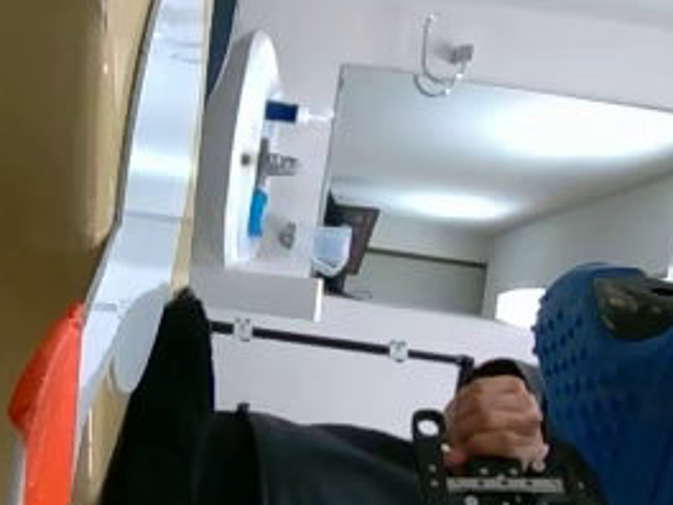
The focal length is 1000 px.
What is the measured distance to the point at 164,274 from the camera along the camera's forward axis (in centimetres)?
17.0

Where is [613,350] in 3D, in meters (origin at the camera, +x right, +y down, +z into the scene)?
(0.026, 0.009, 0.098)

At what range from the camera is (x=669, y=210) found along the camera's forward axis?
2603 millimetres

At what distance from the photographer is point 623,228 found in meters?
2.801

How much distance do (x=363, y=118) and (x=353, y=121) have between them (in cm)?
2.9

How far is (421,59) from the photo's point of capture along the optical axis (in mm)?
2588

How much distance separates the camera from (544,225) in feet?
9.854

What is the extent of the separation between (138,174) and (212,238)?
211.8 centimetres

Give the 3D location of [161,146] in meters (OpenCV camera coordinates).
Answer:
(-0.026, -0.016, 0.146)

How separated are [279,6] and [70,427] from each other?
2.574m

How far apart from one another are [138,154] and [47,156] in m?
0.019

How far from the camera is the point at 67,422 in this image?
0.338 feet

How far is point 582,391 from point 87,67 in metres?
0.061

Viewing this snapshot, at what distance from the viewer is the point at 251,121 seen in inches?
91.41

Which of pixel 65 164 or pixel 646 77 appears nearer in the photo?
pixel 65 164

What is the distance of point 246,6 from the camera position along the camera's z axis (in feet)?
8.501

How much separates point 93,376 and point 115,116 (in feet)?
0.106

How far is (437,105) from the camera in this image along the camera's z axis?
2.681m

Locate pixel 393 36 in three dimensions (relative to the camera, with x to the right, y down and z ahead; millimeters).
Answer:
(141, -549, 2592)
